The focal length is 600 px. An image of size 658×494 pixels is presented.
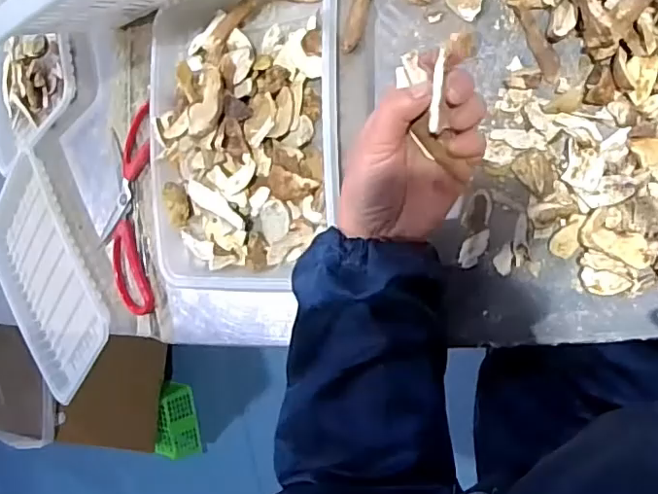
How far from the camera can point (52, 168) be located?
702 millimetres

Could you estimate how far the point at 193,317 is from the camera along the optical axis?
0.597 meters

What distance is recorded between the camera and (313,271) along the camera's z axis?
1.209 ft

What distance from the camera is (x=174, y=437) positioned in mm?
1710

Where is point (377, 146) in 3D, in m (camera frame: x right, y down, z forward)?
(0.027, -0.057, 0.339)

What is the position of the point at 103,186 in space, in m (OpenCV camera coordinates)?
(-0.260, -0.062, 0.641)

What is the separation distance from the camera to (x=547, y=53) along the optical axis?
376 millimetres

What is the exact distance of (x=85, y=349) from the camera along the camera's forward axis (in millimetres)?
710

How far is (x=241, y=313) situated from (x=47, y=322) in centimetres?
37.4

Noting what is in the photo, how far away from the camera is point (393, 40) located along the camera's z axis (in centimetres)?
44.0

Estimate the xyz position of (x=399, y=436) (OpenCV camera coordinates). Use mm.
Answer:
(40, 121, 372)

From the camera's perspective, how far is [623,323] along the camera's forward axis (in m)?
0.373

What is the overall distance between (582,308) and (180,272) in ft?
1.191

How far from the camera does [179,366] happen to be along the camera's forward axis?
1.727 meters
